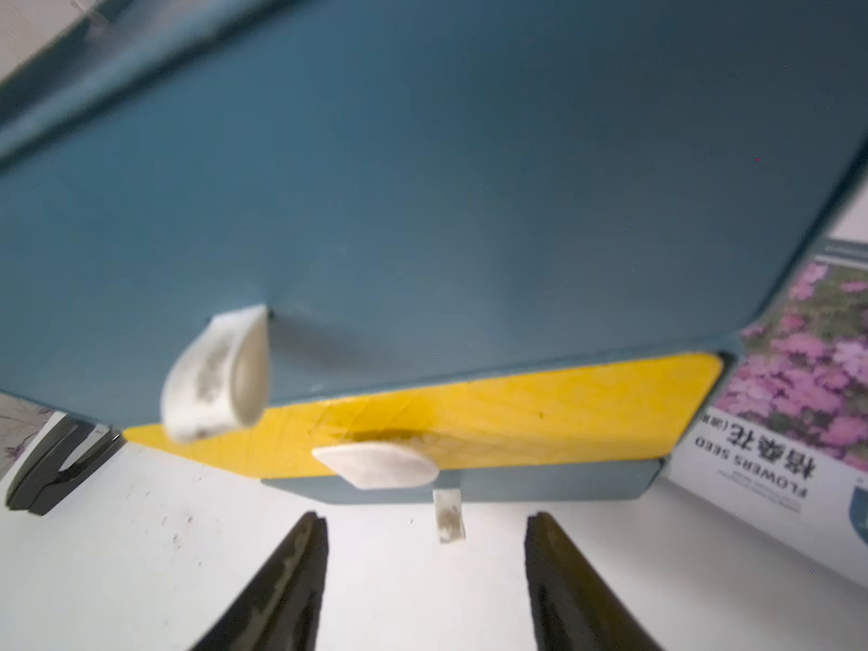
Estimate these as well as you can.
From the wrist cam's point of view, where is the yellow drawer at (608, 412) relative to the gripper's aim, horizontally and vertically, in cm?
The move is 5.1 centimeters to the right and 2.4 centimeters up.
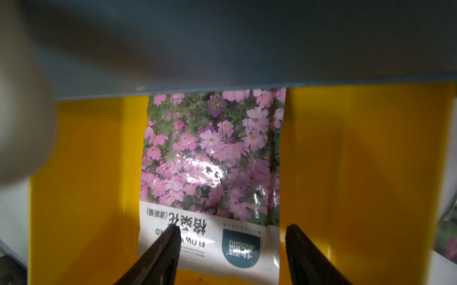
From the wrist cam's point of view, where is the glossy seed bag at (210, 189) relative to the gripper's aim, horizontally and vertically, in cm?
The move is 1.4 centimeters to the left and 0.8 centimeters up.
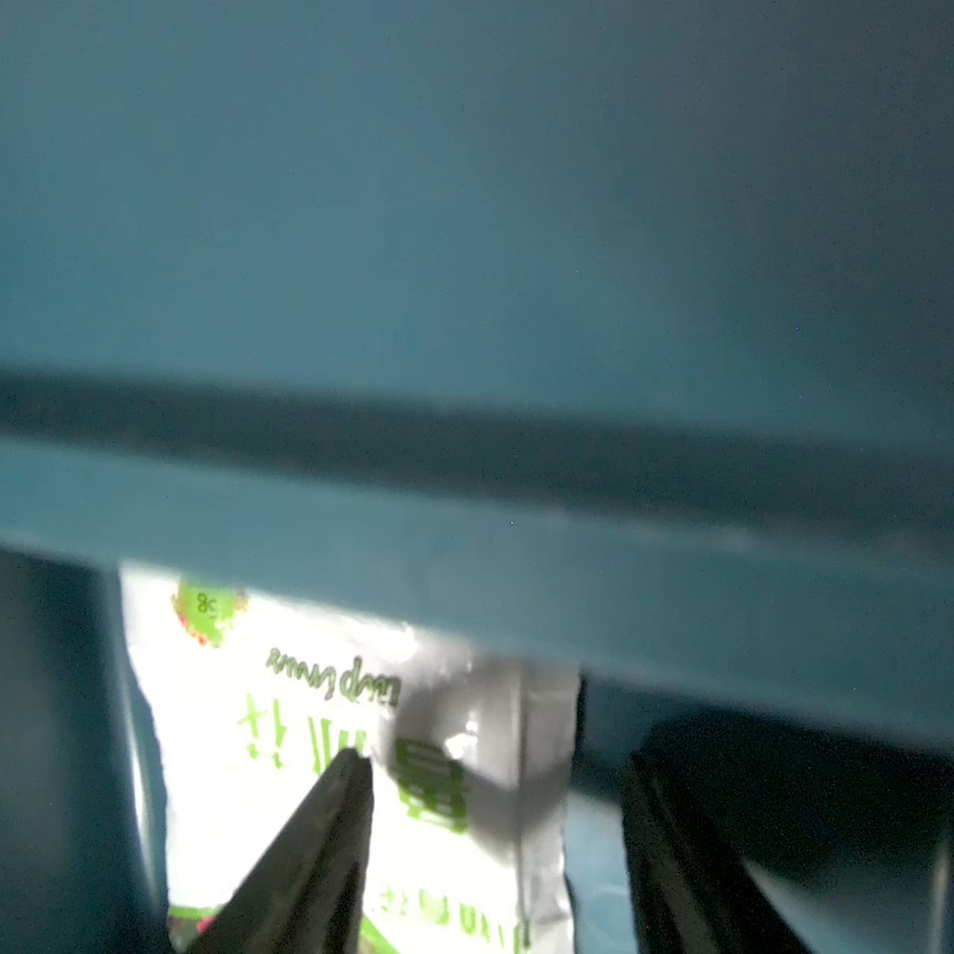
From the wrist cam's point of view, where is the glossy seed bag at (271, 680) relative to the gripper's aim, horizontally and vertically, in cm?
The move is 4.3 centimeters to the left and 0.5 centimeters up.
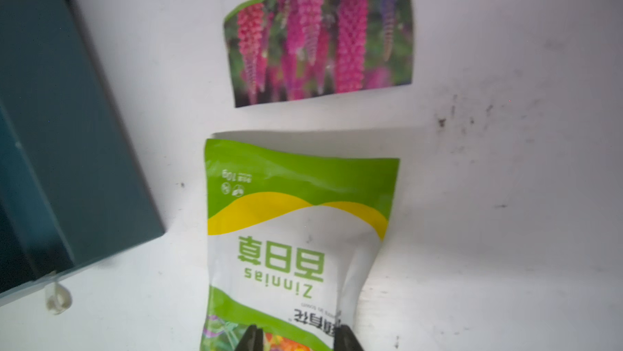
From the wrist cam's point of view, where is the small green-topped bag at (299, 211) relative to the gripper's aim, horizontally and vertically, in cm?
The move is 0.3 centimeters to the right and 2.5 centimeters up.
